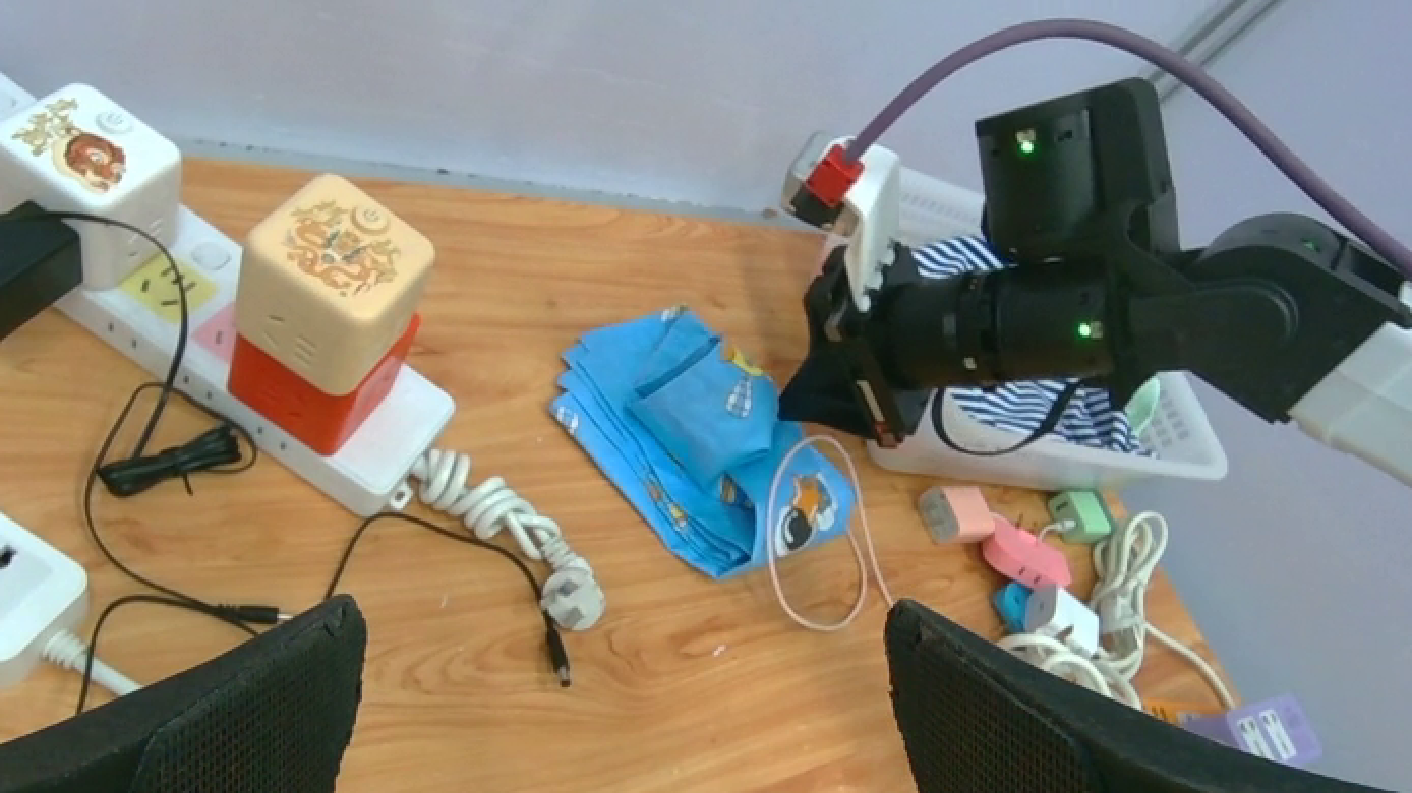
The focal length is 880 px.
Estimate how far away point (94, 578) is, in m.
0.374
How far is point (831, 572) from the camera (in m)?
0.589
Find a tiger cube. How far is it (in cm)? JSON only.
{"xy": [334, 257], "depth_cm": 33.0}
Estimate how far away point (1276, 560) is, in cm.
77.6
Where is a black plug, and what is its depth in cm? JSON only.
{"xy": [11, 267], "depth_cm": 35.2}
